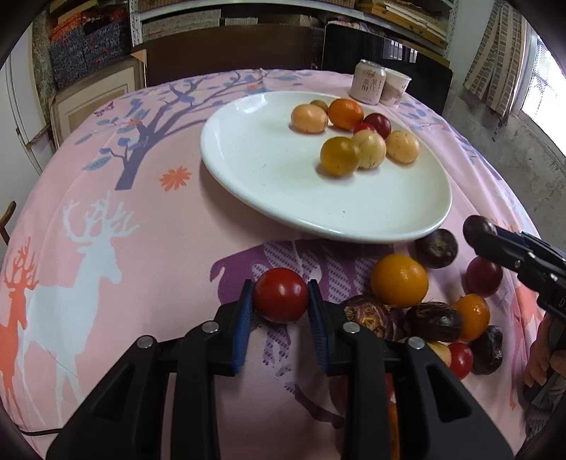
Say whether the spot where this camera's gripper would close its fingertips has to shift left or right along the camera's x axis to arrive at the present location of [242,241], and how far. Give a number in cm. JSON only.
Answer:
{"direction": "left", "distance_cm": 2.6}

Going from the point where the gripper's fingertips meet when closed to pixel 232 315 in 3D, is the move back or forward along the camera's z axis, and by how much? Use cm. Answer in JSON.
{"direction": "back", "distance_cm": 4.3}

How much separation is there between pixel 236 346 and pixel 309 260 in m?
0.089

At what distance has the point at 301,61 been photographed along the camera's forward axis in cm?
84.6

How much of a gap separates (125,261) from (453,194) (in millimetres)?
360

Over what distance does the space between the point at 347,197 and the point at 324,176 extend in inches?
1.19

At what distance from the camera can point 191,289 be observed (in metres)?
0.130

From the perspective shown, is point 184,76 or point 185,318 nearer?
point 185,318

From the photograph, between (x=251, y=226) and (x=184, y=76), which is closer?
(x=251, y=226)

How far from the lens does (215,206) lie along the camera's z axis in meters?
0.170

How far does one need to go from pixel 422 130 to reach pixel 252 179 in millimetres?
363

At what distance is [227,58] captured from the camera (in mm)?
763

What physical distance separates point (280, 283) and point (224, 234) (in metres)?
0.069

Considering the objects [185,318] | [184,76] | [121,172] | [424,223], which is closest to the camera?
[185,318]

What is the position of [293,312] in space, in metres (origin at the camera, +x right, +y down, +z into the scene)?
(0.007, 0.041, 0.106)

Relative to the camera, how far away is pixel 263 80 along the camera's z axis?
37.4 centimetres

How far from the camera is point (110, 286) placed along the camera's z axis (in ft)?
0.395

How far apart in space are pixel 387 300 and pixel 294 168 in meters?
0.135

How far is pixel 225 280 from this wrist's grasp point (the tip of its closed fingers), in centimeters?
3.6

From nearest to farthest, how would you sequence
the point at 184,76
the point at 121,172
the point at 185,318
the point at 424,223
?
the point at 185,318 < the point at 424,223 < the point at 121,172 < the point at 184,76

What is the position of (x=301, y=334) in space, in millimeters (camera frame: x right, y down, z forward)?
(13, 61, 120)

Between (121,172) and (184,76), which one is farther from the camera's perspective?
(184,76)

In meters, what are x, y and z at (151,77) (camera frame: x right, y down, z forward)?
(-0.610, -0.743, 0.701)

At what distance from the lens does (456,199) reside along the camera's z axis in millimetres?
208

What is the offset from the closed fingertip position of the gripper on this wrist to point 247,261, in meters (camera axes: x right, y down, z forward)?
(-0.021, -0.016, 0.015)

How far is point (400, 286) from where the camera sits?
11.2cm

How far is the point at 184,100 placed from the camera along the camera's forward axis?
0.304 meters
